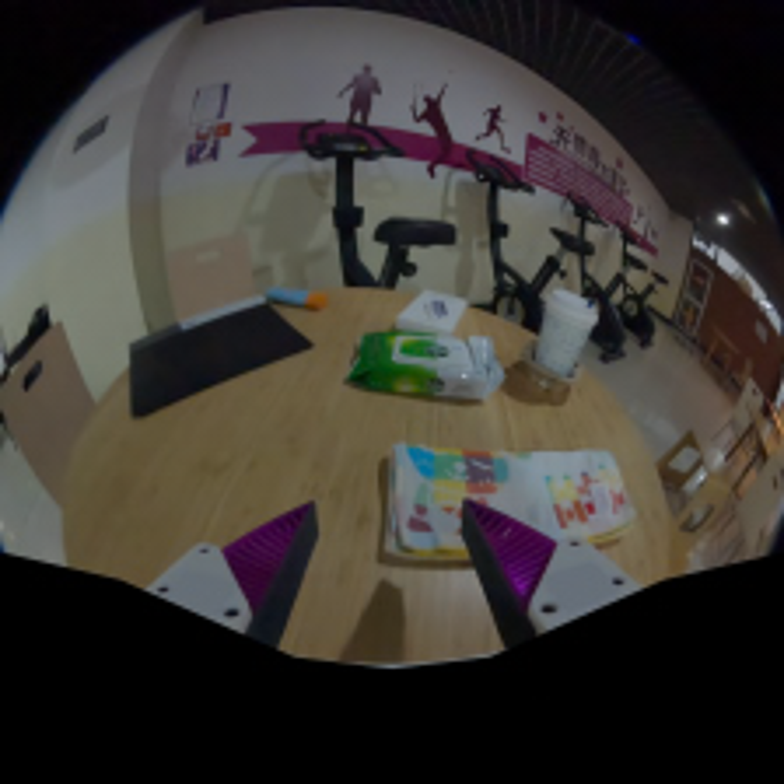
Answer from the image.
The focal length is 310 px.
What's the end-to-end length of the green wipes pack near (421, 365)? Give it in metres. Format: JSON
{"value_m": 0.210}

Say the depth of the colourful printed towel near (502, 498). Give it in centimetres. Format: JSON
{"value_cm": 28.1}

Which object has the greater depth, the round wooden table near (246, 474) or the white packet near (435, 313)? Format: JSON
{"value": "white packet"}

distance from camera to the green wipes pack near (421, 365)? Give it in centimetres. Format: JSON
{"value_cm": 41.1}

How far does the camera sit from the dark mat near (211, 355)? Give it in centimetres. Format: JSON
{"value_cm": 44.0}

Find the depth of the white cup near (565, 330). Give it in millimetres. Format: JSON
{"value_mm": 397}

